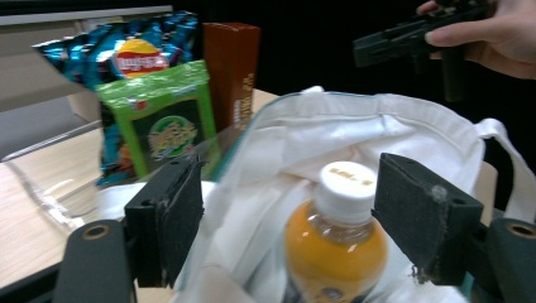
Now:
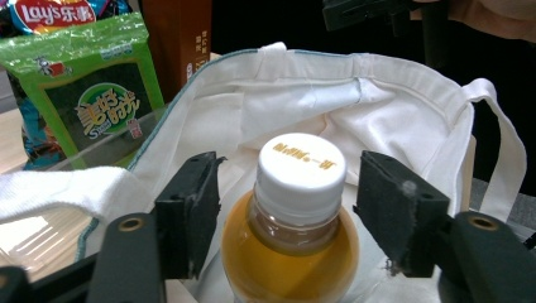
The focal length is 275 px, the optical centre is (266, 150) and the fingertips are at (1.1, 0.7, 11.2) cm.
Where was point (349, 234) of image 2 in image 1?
[380, 238]
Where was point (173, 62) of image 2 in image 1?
[224, 99]
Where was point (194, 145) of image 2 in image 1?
[244, 168]
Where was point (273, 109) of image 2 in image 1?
[310, 140]
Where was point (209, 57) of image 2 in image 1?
[252, 94]
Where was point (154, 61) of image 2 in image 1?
[212, 98]
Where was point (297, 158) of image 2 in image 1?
[345, 178]
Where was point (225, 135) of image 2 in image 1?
[269, 161]
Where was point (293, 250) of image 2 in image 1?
[341, 243]
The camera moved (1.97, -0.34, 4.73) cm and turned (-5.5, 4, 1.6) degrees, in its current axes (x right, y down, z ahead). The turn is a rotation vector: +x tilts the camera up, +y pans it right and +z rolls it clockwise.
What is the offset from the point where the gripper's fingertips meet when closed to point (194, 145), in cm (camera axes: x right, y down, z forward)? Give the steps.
In image 1: (244, 168)
Lens distortion: small
With the camera's turn undone = (244, 168) rotated by (5.5, -4, -1.6) degrees = (225, 142)
Disparity in x = 225 − 194 = 31 px
Pixels from centre = 225 − 266 = -41 px
Depth = (focal length × move right − pixels from centre × move ahead) ÷ disparity = (275 × 1.97 − (-41) × 4.73) ÷ 31 = (541.75 − (-193.93)) ÷ 31 = 735.68 ÷ 31 = 23.7 cm
Right of the camera = (x − centre x) × depth ÷ focal length = (194 − 266) × 23.7 ÷ 275 = -6.2 cm
Down from the camera = (y − centre y) × depth ÷ focal length = (145 − 150) × 23.7 ÷ 275 = -0.4 cm
From the fingertips = (right, down, depth) − fingertips = (-6.2, -0.4, 23.7) − (1.1, 0.7, 11.2) = (-7.3, -1.1, 12.5) cm
Would closing now pinch that exact spot? no
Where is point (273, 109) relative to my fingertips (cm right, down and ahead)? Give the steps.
In image 1: (310, 140)
Lens distortion: small
With the camera's turn undone = (310, 140) rotated by (5.5, -4, -1.6) degrees = (290, 113)
Disparity in x = 290 − 273 = 17 px
Pixels from centre = 290 − 266 = 24 px
Depth = (focal length × move right − pixels from centre × move ahead) ÷ disparity = (275 × 1.97 − 24 × 4.73) ÷ 17 = (541.75 − 113.52) ÷ 17 = 428.23 ÷ 17 = 25.2 cm
Right of the camera = (x − centre x) × depth ÷ focal length = (273 − 266) × 25.2 ÷ 275 = 0.6 cm
Down from the camera = (y − centre y) × depth ÷ focal length = (109 − 150) × 25.2 ÷ 275 = -3.8 cm
From the fingertips = (right, down, depth) − fingertips = (0.6, -3.8, 25.2) − (1.1, 0.7, 11.2) = (-0.5, -4.5, 14.0) cm
Would closing now pinch that exact spot? no
